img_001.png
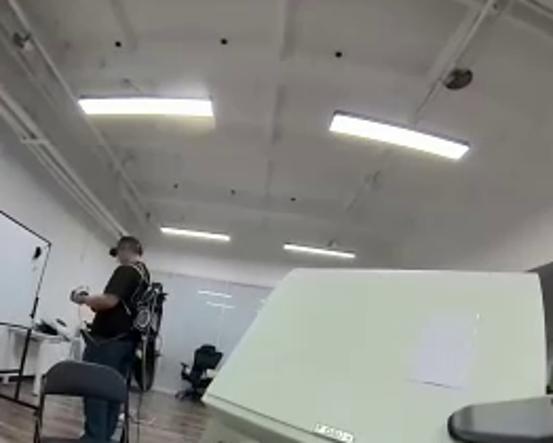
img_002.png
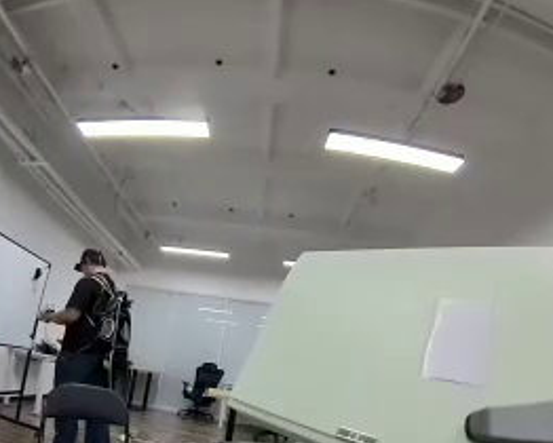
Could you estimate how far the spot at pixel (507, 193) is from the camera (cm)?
427
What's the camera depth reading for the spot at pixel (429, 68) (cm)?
289
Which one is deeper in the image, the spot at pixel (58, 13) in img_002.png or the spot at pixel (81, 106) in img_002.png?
spot at pixel (81, 106) in img_002.png
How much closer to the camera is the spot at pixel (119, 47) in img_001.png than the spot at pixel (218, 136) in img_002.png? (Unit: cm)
104
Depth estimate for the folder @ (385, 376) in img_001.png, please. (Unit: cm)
28
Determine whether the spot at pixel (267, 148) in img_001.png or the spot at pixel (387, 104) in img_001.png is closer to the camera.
spot at pixel (387, 104) in img_001.png
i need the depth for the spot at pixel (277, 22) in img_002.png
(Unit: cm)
251
